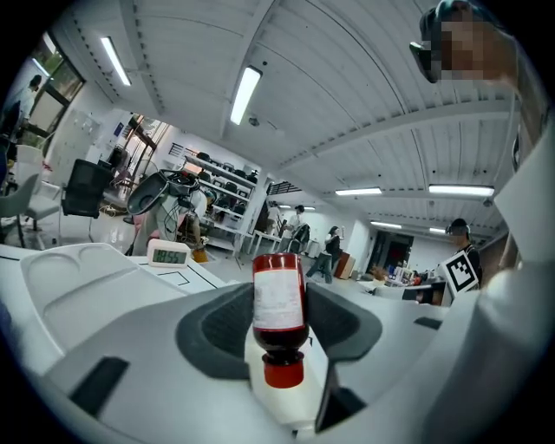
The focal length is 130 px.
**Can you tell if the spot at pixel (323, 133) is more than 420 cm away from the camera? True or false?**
False

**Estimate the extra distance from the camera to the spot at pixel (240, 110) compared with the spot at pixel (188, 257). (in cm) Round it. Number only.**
123

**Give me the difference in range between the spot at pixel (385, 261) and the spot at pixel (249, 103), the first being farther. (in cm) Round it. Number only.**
341

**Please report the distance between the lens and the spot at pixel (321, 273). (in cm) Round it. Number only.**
408

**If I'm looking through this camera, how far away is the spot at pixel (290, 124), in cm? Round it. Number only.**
209

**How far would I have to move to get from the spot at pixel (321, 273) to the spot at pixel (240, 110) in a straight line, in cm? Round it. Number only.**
471

